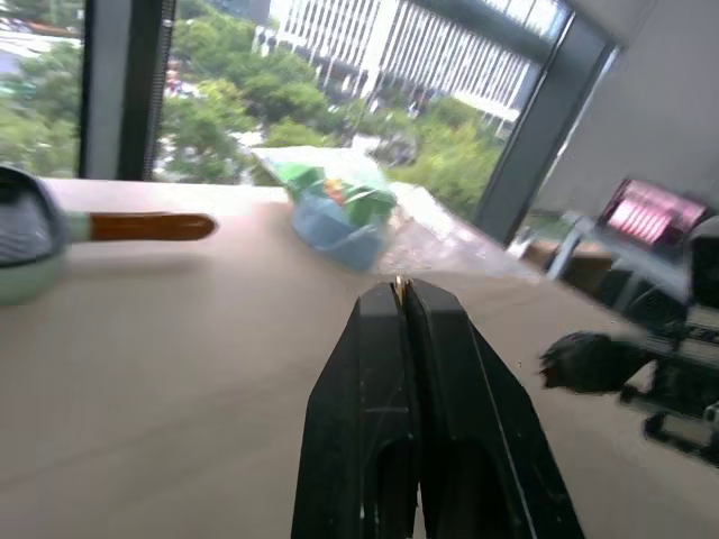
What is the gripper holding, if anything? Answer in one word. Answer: Nothing
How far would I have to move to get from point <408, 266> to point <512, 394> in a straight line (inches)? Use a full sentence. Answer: A string stretched from point <408, 266> to point <512, 394> would measure 22.2 inches.
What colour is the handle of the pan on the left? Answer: Reddish brown
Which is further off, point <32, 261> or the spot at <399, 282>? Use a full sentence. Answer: Between point <32, 261> and the spot at <399, 282>, the object deeper in the scene is point <32, 261>.
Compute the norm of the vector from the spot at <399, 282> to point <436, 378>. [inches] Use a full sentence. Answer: From the spot at <399, 282> to point <436, 378> it is 1.4 inches.
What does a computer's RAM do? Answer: Temporarily stores data in use
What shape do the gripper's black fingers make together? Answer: They form a wedge that narrows towards the tip.
